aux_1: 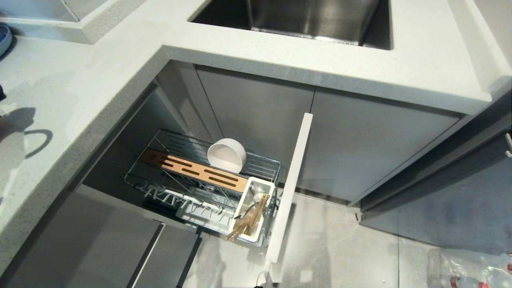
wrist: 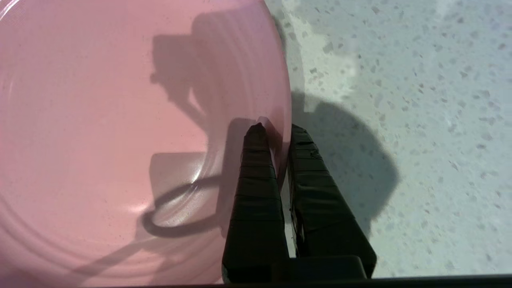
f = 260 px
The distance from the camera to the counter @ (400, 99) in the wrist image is 13.2 cm.
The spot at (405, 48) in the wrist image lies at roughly 12.9 cm from the camera.
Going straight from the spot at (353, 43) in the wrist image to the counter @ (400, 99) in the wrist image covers 3.8 cm.
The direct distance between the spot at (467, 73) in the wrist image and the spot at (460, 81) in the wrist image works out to 0.5 cm.
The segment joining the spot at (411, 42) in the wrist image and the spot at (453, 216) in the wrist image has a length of 9.4 cm.
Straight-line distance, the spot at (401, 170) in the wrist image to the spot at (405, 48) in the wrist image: 6.2 cm.
